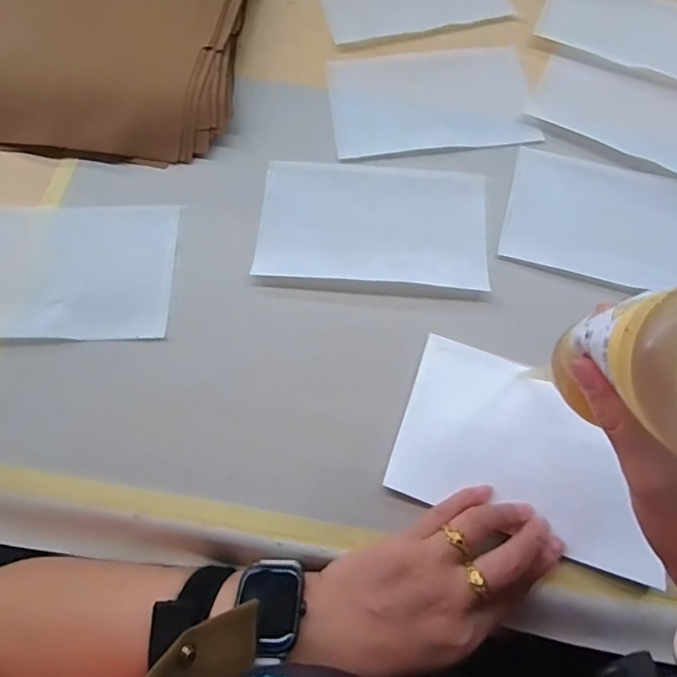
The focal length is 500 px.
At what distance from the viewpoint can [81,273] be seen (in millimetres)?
377

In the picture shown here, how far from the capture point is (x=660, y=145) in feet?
1.333

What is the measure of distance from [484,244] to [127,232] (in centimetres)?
27.9

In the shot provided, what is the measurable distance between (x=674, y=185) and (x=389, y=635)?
402 millimetres

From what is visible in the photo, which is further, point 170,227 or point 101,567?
point 170,227

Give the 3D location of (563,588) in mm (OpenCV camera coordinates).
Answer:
(145, 158, 318)

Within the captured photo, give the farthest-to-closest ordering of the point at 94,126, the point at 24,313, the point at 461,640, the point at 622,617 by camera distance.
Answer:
the point at 94,126 > the point at 24,313 > the point at 622,617 > the point at 461,640

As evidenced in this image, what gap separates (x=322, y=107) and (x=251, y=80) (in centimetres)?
6.8

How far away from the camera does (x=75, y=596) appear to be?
31.0 cm

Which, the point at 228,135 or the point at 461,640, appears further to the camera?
the point at 228,135

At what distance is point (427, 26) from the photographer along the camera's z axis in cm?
43.9

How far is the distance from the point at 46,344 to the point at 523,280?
1.139 ft

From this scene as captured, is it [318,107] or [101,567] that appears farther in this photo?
[318,107]

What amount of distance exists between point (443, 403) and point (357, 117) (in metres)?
0.253

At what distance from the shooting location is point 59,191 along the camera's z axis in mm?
408

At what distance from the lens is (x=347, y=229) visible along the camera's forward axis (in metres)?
0.389

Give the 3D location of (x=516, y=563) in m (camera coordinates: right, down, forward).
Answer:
(0.099, 0.123, 0.277)

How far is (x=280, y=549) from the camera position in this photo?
1.053 ft

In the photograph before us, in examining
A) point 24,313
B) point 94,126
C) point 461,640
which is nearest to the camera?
point 461,640

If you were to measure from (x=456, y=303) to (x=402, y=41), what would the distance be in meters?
0.254

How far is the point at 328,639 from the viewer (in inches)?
11.11

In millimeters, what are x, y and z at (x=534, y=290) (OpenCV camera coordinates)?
(151, -38, 370)

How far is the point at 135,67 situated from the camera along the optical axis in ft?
1.292
